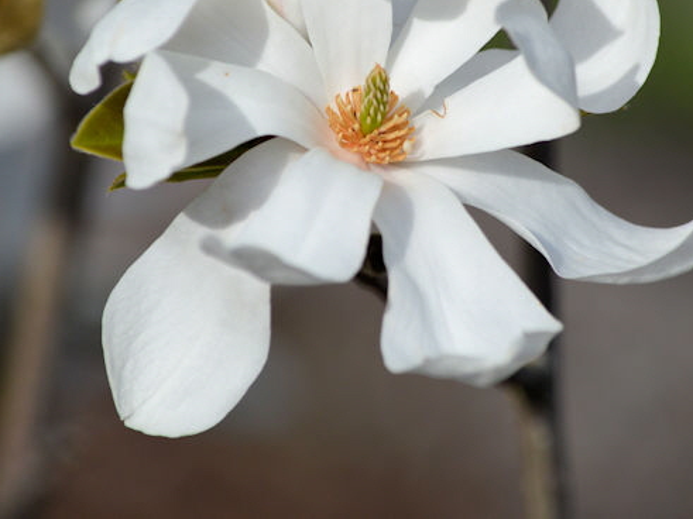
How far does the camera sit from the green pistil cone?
12.0 inches
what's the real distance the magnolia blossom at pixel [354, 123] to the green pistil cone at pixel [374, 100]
0.2 inches
